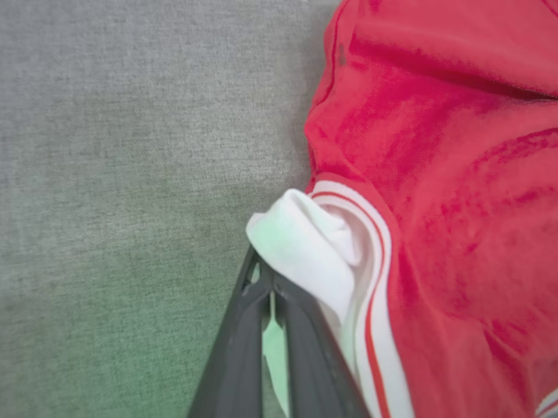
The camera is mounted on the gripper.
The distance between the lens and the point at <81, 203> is 11 cm.
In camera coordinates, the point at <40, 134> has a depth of 11 cm.
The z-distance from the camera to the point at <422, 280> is 14 cm.
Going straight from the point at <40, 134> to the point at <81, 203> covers 3 cm.
